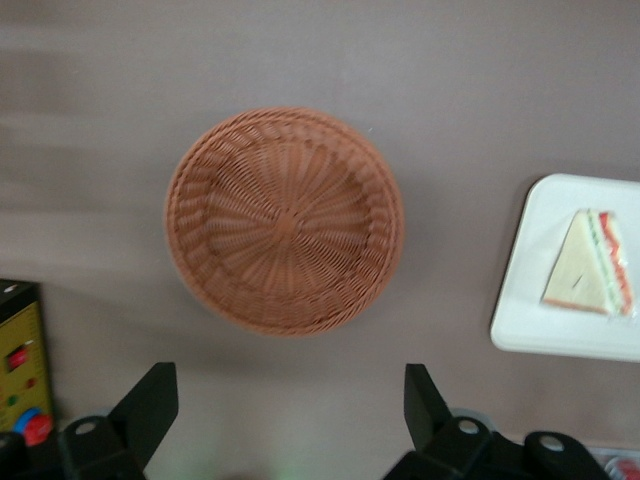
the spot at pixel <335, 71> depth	47.1 cm.
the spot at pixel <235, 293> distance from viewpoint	53.4 cm.
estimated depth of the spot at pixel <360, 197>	50.5 cm.
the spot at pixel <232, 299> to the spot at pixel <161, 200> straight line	16.4 cm.
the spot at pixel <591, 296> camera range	57.0 cm.
